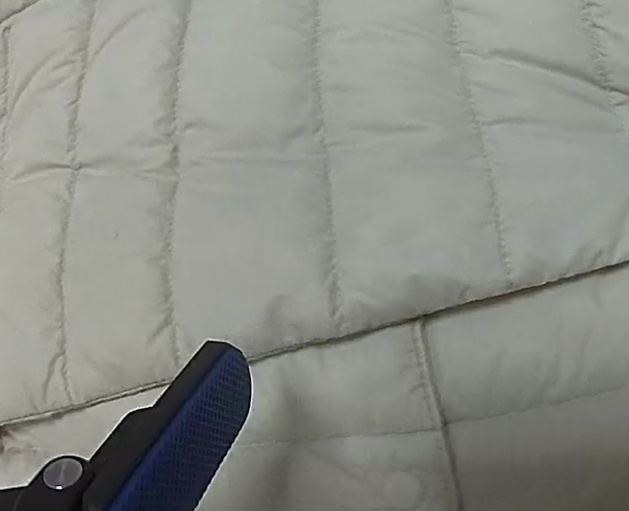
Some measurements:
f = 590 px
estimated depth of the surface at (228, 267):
16.1 centimeters
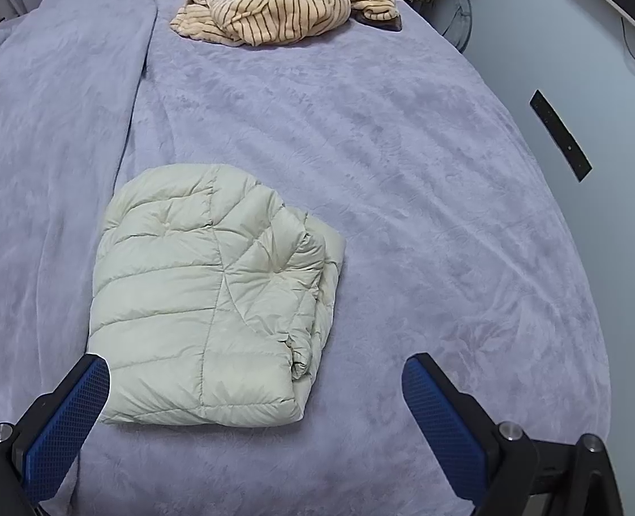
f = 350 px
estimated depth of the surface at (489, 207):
49.0 centimeters
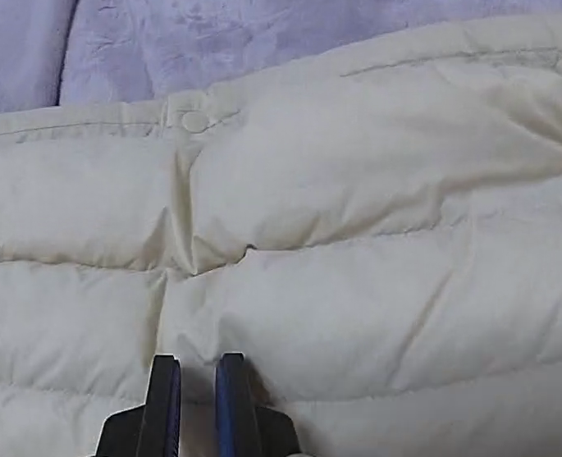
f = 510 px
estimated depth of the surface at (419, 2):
21.5 centimeters
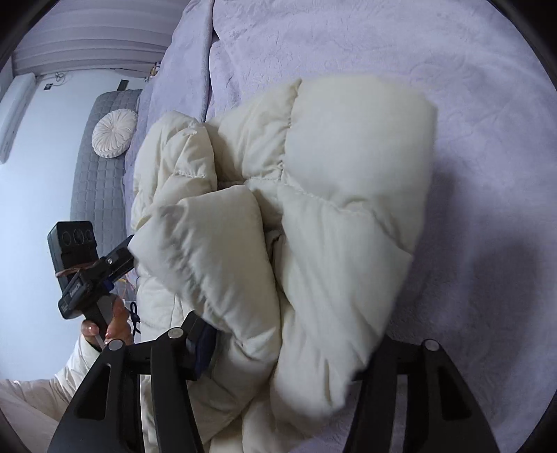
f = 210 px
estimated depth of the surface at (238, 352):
8.6 centimeters
